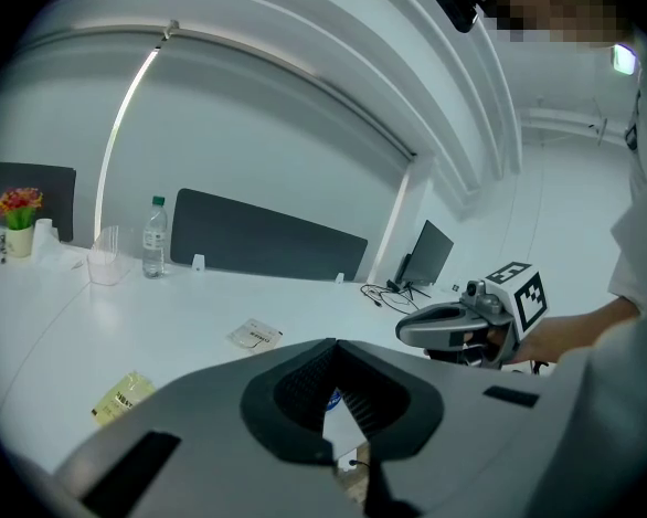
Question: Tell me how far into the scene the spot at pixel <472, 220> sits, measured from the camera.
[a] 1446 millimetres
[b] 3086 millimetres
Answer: a

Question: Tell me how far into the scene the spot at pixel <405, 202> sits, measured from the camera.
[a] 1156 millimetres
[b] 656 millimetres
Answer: a

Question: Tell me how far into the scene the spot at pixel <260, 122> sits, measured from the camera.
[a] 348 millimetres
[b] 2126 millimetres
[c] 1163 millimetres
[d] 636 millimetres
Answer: d

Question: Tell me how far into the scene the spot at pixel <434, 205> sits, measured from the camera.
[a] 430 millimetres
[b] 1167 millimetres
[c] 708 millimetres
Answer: b

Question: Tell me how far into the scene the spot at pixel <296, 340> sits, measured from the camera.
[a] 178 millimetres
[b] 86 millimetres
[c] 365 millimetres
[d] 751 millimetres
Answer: c

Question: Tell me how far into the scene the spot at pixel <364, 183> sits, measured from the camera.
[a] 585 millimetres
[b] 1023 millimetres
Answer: b

